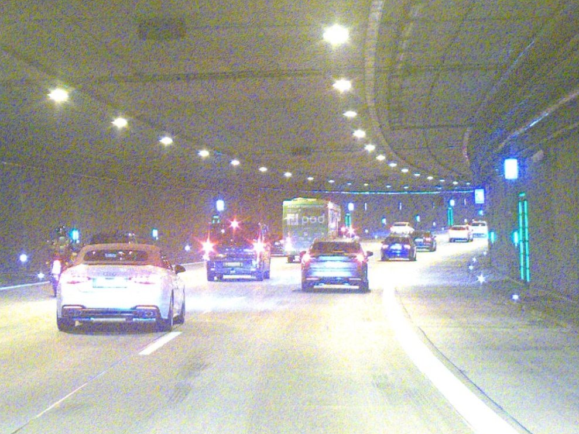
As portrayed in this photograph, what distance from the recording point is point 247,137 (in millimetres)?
74848

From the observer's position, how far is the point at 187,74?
45.3 metres

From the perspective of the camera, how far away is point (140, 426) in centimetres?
1578

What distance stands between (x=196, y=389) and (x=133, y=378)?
65.1 inches

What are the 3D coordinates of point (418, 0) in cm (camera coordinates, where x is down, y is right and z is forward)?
(-338, 202, 3156)

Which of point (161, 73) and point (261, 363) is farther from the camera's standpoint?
point (161, 73)

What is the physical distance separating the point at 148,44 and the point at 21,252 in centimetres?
2776

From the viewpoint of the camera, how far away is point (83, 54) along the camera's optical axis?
38769 mm

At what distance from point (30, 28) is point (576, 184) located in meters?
14.9

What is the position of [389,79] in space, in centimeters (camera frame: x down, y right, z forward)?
(-311, 227, 4574)

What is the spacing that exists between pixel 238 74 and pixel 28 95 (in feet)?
21.4

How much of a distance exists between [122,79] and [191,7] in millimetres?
14036

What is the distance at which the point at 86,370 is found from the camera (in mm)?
22024

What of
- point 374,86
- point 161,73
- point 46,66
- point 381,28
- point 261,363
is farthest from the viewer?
point 374,86

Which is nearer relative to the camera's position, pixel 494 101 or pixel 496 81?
pixel 496 81

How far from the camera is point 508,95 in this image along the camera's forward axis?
53.1 m

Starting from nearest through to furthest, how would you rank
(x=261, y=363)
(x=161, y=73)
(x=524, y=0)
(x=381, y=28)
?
(x=261, y=363) → (x=524, y=0) → (x=381, y=28) → (x=161, y=73)

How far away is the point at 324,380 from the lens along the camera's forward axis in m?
20.9

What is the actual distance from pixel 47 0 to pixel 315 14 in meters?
5.01

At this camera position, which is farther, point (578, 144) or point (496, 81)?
point (496, 81)

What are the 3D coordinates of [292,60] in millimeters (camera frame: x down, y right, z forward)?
(-3251, 61, 41970)

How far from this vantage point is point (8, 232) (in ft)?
204

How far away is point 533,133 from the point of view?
5260 cm
